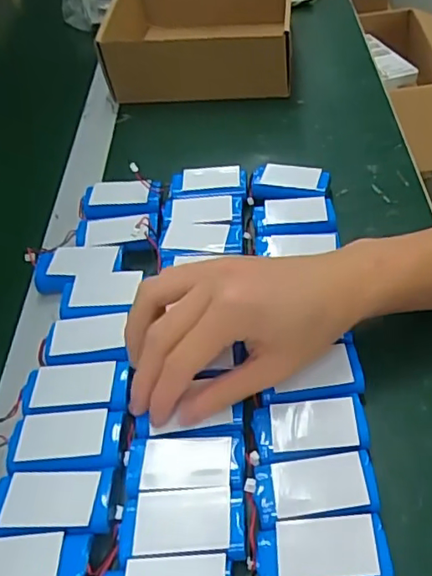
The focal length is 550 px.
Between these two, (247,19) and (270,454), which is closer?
(270,454)

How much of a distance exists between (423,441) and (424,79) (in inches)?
50.34

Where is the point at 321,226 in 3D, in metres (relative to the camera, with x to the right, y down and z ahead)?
(0.086, -0.049, 0.437)

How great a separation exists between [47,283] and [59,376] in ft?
0.305

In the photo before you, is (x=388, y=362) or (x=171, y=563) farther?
(x=388, y=362)

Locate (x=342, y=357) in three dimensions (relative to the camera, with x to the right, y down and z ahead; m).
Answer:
(0.083, 0.045, 0.352)

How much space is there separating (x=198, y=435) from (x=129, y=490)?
4.9 centimetres

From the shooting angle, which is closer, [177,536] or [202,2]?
[177,536]

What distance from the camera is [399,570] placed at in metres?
0.279

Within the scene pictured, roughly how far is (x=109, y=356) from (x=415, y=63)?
1.323m

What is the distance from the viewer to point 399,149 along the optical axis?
0.516m

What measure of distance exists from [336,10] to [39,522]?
0.703 meters

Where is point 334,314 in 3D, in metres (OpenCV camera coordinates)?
(0.071, 0.016, 0.320)

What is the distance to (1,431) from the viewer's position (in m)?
0.356

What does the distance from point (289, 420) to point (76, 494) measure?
0.411 feet

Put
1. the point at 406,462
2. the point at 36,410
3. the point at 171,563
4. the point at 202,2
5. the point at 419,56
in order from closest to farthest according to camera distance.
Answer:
1. the point at 171,563
2. the point at 406,462
3. the point at 36,410
4. the point at 202,2
5. the point at 419,56

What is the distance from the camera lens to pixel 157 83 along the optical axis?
0.607 m

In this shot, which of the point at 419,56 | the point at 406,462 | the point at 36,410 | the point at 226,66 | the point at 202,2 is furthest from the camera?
the point at 419,56

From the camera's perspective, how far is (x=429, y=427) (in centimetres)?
33.0

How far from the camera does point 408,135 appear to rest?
1441mm

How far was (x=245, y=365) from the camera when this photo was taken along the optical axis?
0.328m

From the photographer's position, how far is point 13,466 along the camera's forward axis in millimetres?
338

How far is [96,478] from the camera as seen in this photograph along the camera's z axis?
1.066 ft
